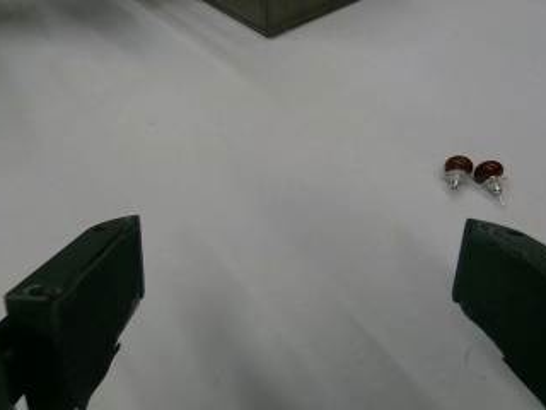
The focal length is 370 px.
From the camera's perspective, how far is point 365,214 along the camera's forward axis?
158 mm

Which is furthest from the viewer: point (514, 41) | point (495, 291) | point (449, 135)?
point (514, 41)

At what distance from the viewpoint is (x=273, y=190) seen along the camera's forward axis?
0.170m

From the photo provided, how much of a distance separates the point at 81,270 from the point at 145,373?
0.076m

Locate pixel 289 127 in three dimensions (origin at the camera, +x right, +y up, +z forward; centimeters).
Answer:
(0.8, 4.1, 19.7)

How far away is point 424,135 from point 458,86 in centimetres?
4.9

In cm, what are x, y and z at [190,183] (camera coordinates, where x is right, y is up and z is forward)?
(-4.0, 1.0, 17.6)

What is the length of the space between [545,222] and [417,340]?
76 millimetres

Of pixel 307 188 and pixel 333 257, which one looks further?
pixel 307 188

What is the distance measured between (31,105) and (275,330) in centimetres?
21.3

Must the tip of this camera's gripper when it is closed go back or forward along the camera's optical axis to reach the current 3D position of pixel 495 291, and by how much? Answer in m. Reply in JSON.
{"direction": "back", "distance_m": 0.030}

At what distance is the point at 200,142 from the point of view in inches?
7.63

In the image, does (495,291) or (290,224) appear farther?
(290,224)

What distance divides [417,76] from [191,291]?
176mm

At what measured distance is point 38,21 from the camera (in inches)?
12.09

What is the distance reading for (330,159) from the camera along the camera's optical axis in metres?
0.180

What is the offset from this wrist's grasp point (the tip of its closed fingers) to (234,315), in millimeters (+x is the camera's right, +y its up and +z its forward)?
(-19, -31, 21)

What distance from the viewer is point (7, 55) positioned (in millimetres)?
272

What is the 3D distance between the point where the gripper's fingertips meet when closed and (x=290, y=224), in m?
0.045

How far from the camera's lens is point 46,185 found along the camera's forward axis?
0.599ft

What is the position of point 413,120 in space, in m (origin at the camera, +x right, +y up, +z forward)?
(0.073, 0.044, 0.194)

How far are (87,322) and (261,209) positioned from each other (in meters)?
0.106

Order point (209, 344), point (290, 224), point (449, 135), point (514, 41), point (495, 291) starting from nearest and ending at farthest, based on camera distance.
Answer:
point (495, 291) < point (209, 344) < point (290, 224) < point (449, 135) < point (514, 41)

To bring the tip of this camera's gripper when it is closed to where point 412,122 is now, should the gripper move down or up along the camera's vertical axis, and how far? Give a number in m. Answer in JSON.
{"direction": "up", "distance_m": 0.051}

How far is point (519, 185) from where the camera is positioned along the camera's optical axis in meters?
0.163

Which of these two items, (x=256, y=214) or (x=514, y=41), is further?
(x=514, y=41)

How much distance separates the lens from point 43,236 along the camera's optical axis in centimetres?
16.2
